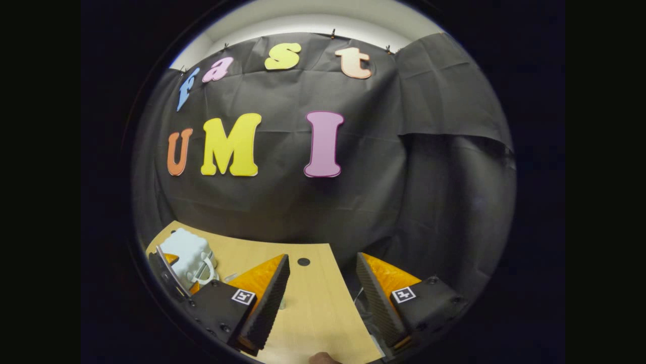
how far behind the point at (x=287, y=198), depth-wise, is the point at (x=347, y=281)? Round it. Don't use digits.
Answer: Sixteen centimetres.
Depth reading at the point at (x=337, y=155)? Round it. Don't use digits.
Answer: Seventy-one centimetres.
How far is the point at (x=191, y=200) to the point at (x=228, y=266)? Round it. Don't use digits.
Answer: Forty-eight centimetres.
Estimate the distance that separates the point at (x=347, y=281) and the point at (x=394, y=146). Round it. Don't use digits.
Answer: Ninety-nine centimetres.
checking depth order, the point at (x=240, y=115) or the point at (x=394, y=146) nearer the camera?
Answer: The point at (x=240, y=115).
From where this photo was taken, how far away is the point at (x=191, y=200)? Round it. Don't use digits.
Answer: Sixty-five centimetres.
